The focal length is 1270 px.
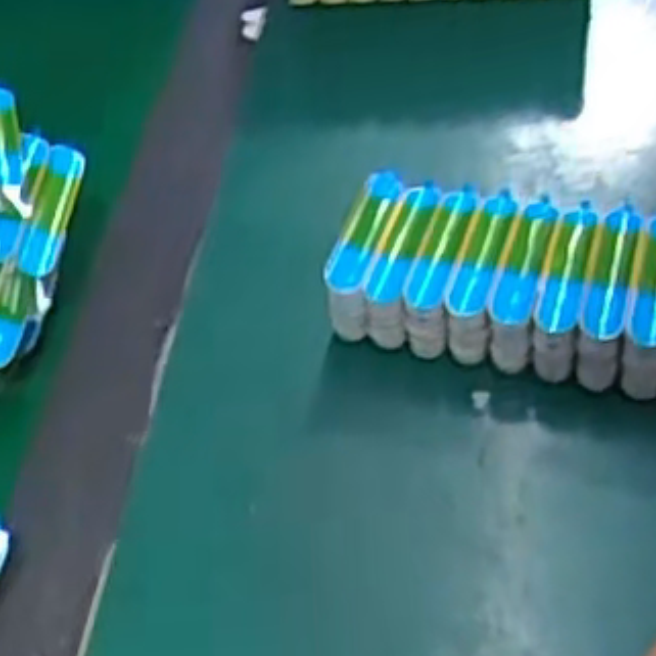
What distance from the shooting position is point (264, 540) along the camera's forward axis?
441mm

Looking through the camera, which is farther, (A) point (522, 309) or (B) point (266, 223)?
(B) point (266, 223)

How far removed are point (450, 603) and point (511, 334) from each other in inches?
3.97

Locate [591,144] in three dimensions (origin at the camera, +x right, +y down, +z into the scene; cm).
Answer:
(11.8, -8.2, 57.0)

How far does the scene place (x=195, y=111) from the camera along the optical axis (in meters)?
0.601

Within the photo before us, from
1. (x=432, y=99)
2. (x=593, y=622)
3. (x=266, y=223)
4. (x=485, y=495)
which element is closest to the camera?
(x=593, y=622)

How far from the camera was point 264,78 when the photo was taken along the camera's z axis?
24.76 inches

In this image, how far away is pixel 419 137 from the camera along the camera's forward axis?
0.585 metres

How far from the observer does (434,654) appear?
399mm

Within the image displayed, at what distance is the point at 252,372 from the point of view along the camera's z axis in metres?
0.492

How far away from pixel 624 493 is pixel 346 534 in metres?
0.093

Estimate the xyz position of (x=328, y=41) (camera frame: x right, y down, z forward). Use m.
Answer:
(0.000, -0.150, 0.658)

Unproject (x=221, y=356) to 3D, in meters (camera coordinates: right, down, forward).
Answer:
(-0.041, 0.011, 0.497)

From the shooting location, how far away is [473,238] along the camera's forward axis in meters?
0.483

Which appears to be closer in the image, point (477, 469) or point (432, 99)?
point (477, 469)

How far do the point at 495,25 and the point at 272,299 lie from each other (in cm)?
22.8

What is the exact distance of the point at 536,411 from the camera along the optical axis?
18.27 inches

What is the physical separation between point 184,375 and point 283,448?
0.052m

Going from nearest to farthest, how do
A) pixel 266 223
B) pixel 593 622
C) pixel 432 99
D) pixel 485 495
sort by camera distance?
1. pixel 593 622
2. pixel 485 495
3. pixel 266 223
4. pixel 432 99

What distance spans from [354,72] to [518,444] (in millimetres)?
255

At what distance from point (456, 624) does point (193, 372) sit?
0.481 feet

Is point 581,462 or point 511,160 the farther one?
point 511,160

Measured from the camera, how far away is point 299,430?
0.472 metres
